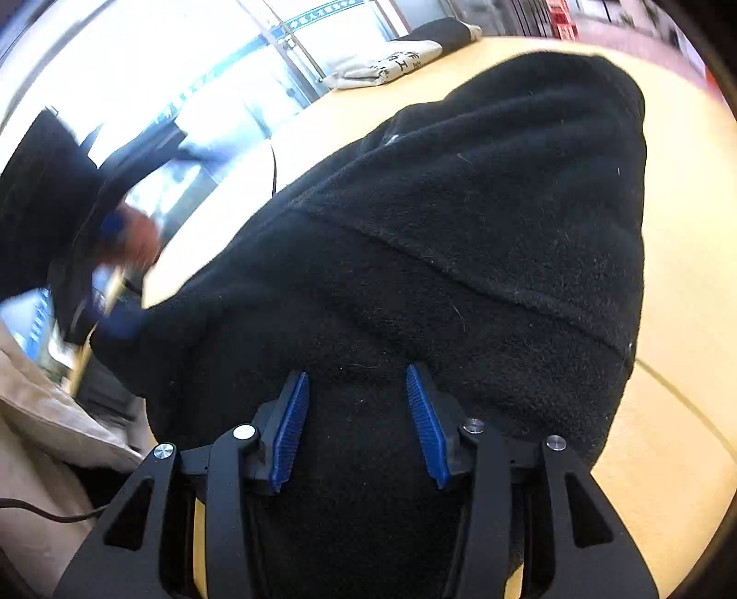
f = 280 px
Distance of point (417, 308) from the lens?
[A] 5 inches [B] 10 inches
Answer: A
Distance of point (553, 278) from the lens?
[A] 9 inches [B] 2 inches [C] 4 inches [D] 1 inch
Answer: C
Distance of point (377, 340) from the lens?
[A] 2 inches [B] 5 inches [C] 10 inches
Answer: B
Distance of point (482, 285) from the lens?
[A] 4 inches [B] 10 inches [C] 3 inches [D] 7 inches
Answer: A
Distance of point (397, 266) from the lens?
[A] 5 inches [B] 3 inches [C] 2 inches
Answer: A
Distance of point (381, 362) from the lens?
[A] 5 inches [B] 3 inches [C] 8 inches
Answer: A
